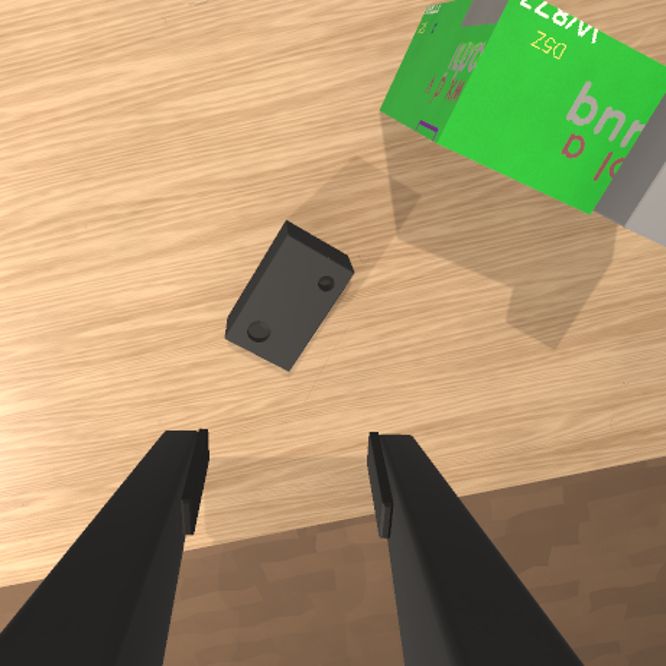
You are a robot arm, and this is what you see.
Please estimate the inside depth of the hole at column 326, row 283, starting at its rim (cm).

1

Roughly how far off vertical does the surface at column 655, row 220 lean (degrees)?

75

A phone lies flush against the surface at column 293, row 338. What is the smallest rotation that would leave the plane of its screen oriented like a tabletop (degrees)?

0

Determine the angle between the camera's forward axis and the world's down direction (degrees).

25

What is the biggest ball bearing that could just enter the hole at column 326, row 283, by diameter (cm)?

1

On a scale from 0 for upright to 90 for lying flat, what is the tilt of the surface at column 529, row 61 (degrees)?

90

